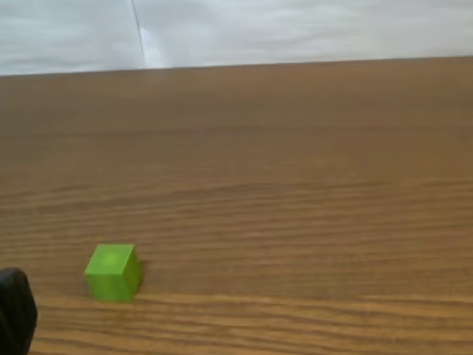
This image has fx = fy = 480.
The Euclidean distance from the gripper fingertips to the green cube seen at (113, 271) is 0.237 meters.
